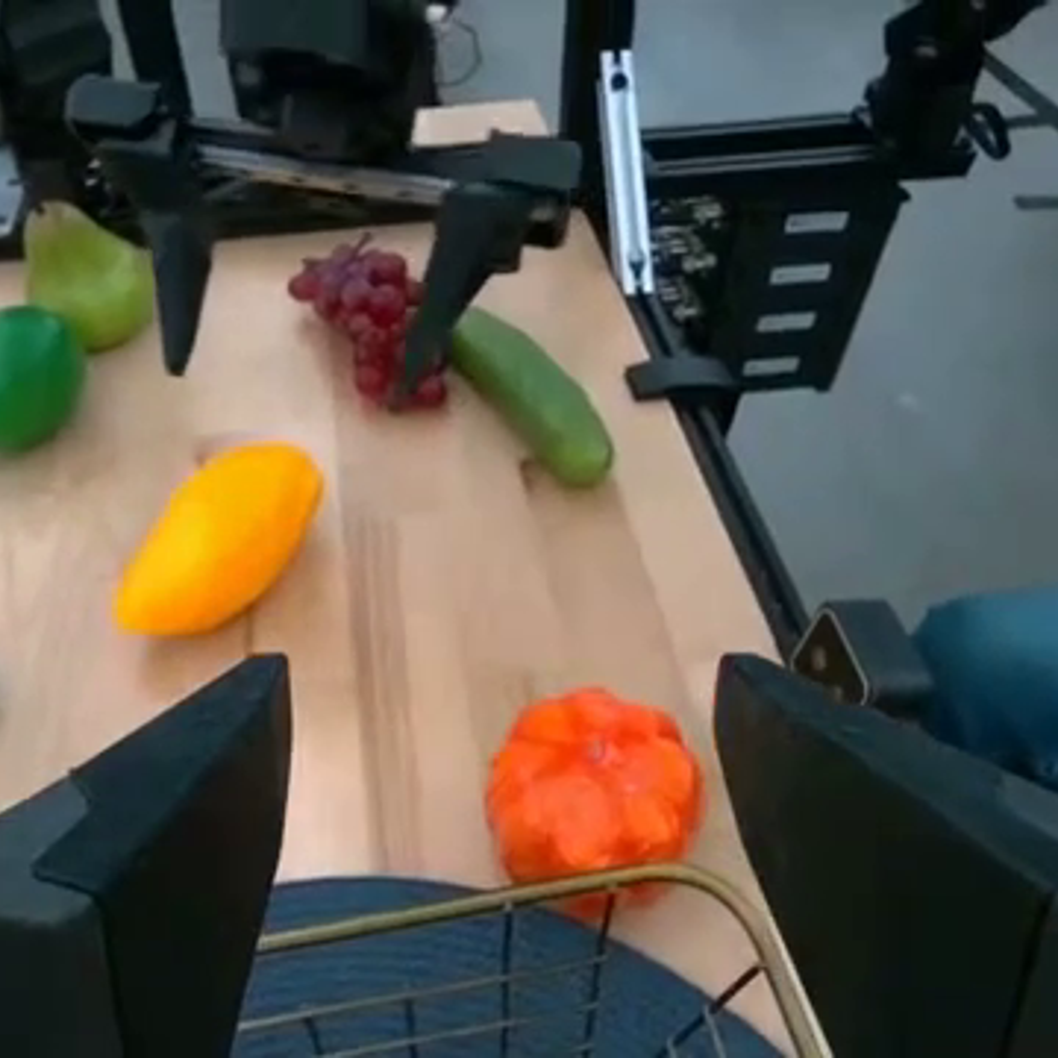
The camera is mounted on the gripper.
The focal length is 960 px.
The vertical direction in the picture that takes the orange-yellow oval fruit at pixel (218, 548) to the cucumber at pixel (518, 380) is up.
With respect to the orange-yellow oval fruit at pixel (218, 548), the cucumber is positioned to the right in the frame.
